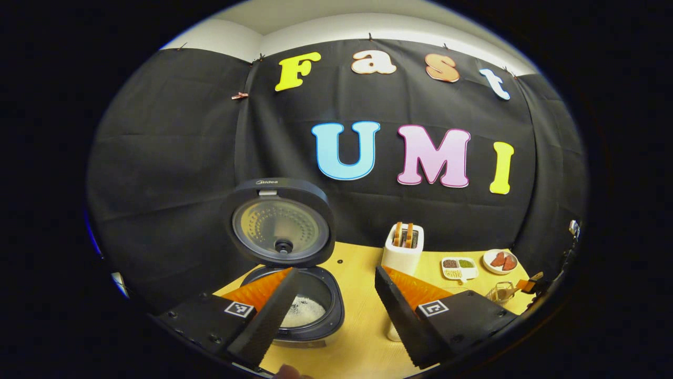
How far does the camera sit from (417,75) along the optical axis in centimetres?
58.0

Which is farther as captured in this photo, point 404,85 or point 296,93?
point 296,93

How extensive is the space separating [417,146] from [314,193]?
609 mm

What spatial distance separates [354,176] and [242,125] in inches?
31.69

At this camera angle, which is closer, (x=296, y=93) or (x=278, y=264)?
(x=278, y=264)

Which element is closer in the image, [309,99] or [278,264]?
[278,264]

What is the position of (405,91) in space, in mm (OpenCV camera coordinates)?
(334, -567, 631)

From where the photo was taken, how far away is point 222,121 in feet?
2.44

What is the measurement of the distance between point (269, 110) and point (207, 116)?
1.291ft

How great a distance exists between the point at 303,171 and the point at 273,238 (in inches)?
22.59

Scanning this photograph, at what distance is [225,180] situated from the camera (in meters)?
0.83

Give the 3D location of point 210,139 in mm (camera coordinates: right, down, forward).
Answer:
(-703, -341, 691)

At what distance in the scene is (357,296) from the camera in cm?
43.7

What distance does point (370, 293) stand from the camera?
17.39 inches

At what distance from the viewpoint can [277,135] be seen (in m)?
0.86

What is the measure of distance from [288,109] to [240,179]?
564mm

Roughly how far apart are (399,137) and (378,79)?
39.0 cm

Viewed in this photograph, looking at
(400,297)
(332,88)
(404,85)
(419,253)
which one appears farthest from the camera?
(332,88)

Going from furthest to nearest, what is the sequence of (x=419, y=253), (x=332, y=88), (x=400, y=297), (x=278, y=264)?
(x=332, y=88)
(x=419, y=253)
(x=278, y=264)
(x=400, y=297)

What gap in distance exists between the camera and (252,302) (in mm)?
74

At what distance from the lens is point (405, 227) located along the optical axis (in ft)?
1.93

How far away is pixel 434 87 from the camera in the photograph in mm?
563

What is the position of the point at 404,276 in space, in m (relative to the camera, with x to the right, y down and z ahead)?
(0.053, 0.075, 0.111)
